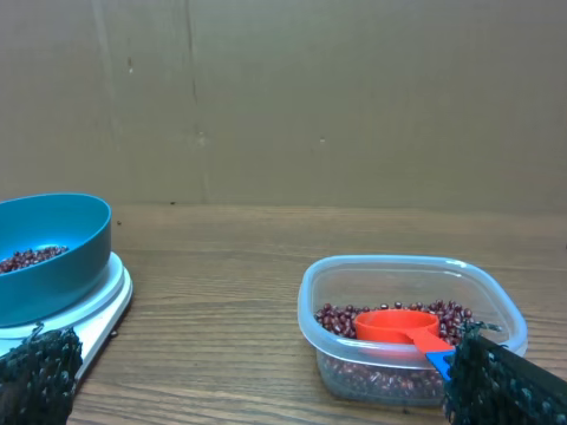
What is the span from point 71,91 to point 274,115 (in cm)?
32.5

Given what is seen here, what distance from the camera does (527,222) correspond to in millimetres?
575

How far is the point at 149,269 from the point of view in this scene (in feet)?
1.544

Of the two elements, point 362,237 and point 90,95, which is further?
point 90,95

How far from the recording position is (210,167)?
62.5 cm

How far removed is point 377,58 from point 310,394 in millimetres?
442

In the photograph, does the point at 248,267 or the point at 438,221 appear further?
the point at 438,221

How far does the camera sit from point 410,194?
0.615 metres

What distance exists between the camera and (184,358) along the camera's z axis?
1.114 feet

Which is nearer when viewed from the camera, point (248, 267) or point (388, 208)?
point (248, 267)

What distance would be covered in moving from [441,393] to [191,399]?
0.613ft

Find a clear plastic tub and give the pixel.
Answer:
[397, 260]

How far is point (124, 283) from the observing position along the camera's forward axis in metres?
0.402

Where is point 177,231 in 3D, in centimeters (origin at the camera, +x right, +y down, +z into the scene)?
(-15.6, 2.9, 56.0)

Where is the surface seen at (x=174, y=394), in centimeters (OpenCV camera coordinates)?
(-8.8, 14.7, 30.5)

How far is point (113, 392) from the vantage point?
306mm

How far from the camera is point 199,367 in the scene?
1.082ft

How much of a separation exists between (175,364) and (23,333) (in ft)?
0.438
